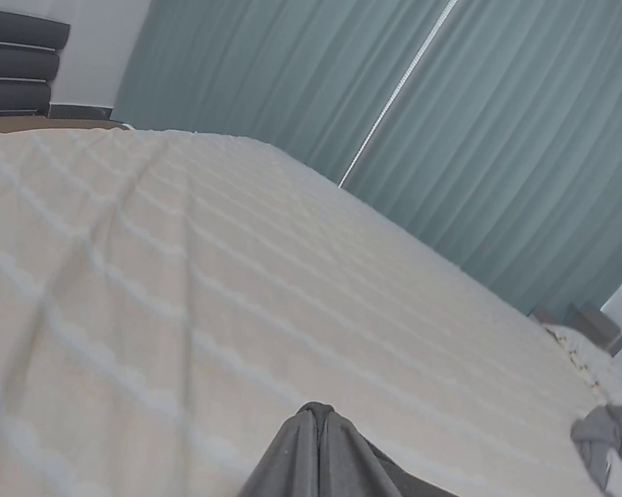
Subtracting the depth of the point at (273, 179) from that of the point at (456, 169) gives 57.4 cm.
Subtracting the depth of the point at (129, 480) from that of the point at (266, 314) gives 18.9 cm.
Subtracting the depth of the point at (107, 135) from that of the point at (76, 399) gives -32.5 cm.
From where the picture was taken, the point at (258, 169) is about 78.2 cm away.
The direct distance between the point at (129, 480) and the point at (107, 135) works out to 54.8 cm.
